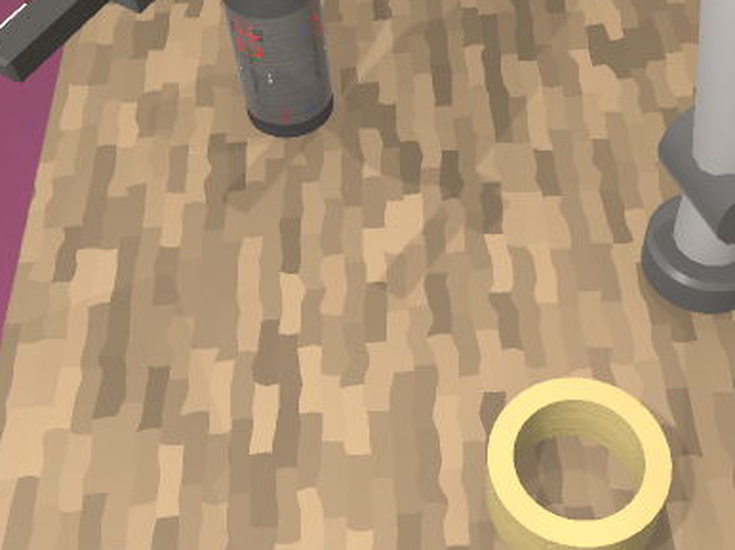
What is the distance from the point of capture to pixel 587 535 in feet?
1.948

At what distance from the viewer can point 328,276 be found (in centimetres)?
76.3

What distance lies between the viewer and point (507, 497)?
0.610 meters

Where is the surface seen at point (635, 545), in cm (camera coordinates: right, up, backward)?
(15.3, -15.4, -61.1)

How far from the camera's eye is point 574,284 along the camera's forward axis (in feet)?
2.446

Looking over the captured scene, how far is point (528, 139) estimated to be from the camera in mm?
825

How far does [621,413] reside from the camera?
634 millimetres

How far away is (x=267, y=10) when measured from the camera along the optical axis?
0.735 metres

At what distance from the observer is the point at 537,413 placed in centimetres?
64.4

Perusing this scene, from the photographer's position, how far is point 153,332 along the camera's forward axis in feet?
2.450
